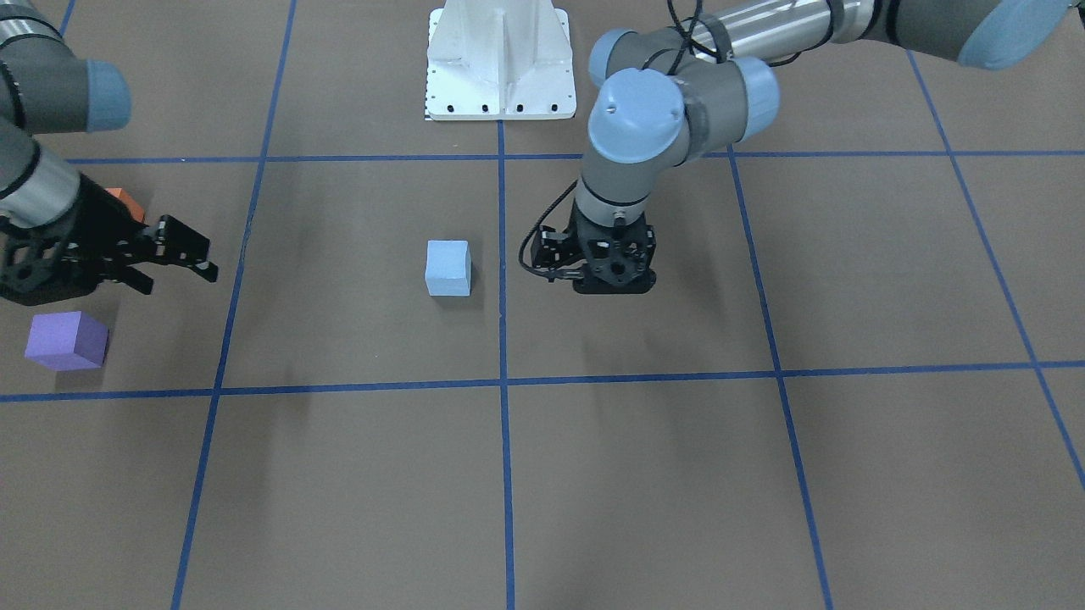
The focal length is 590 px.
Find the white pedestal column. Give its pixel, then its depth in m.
(487, 59), 0.998 m
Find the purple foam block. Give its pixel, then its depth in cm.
(57, 341), 76.4 cm
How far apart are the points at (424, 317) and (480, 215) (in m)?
0.20
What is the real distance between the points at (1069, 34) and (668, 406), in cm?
119.0
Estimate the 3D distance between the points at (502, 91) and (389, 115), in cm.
20.2
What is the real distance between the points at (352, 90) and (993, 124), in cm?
117.6
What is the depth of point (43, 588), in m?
0.70
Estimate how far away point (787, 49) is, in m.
0.70
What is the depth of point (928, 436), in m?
0.83
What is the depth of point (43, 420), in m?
0.78
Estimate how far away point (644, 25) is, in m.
1.14
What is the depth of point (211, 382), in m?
0.82
